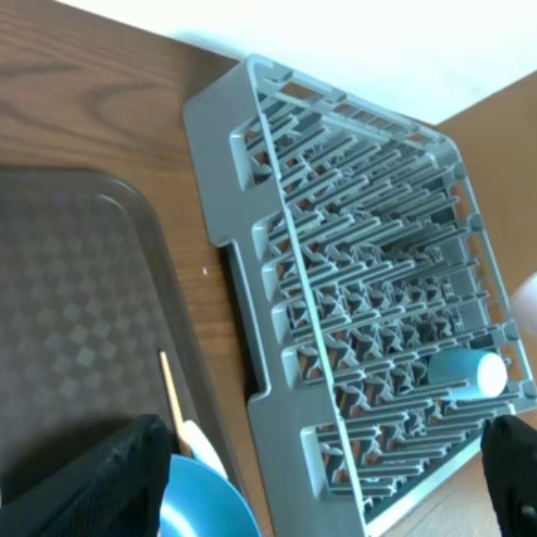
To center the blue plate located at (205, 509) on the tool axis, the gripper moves 9.4 cm left and 24.9 cm down.
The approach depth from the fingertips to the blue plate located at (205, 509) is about 17.5 cm.
